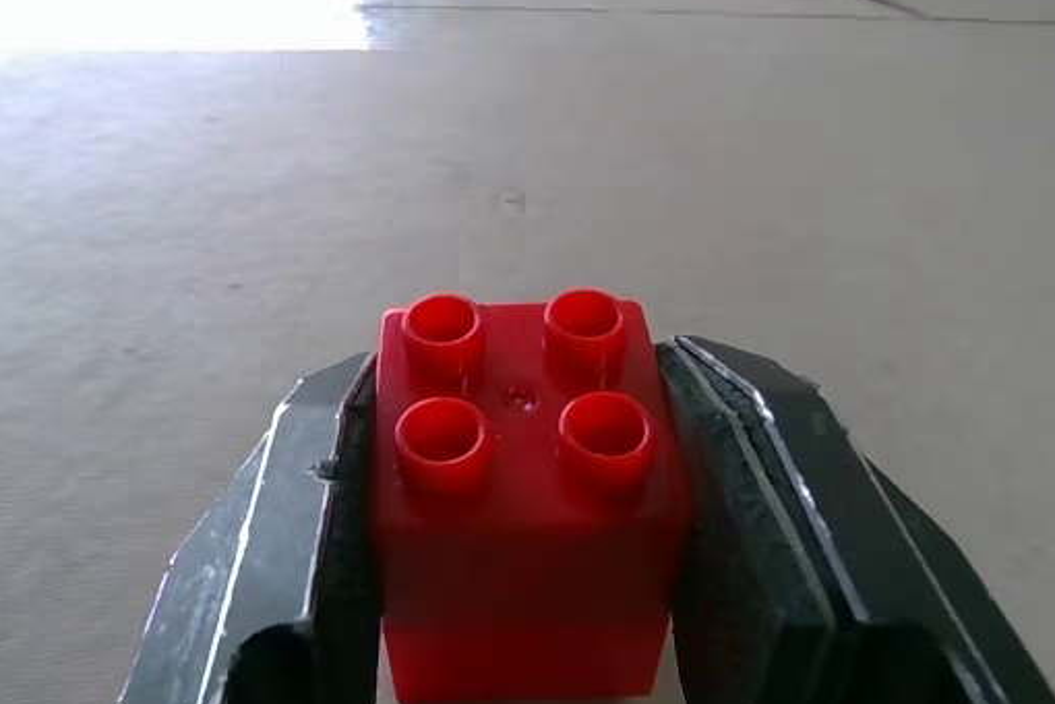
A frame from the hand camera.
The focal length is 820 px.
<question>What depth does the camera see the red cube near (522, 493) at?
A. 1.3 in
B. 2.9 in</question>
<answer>B. 2.9 in</answer>
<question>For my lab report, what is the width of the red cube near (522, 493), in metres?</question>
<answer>0.028 m</answer>
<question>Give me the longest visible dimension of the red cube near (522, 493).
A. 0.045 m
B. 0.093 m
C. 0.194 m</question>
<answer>A. 0.045 m</answer>
